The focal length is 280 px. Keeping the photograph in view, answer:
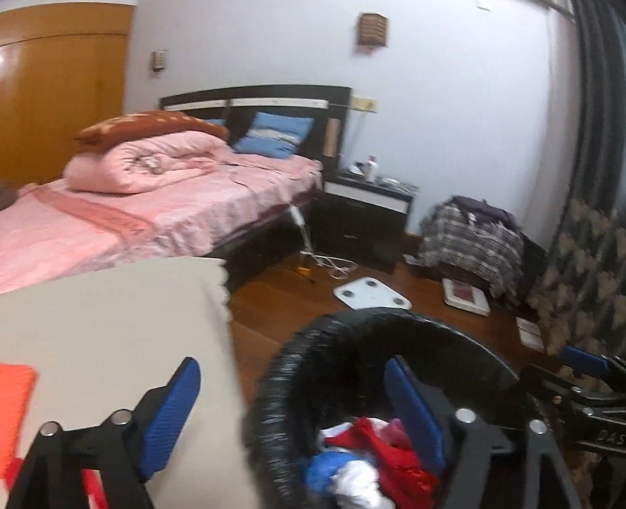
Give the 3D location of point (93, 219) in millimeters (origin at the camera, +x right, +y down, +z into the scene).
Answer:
(-731, -142, 729)

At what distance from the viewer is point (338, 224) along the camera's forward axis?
1.58m

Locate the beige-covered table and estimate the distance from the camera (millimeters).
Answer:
(77, 319), 275 millimeters

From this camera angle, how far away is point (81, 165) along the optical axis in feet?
3.05

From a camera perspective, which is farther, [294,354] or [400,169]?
[400,169]

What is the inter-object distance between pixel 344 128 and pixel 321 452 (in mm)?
1775

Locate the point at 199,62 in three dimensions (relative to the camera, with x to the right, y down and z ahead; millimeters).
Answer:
(-969, -1777, 1950)

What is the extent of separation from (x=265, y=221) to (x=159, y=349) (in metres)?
1.07

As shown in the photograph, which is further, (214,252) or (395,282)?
(395,282)

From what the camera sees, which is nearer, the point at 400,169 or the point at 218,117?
the point at 400,169

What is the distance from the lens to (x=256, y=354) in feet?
3.02

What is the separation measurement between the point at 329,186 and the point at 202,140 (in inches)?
28.42

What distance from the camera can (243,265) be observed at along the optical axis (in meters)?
1.23

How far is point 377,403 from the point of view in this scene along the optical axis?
1.219ft

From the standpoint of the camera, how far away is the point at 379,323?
33.8 cm

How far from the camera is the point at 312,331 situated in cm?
28.7

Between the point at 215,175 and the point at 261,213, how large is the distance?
317 millimetres

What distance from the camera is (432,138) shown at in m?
1.52
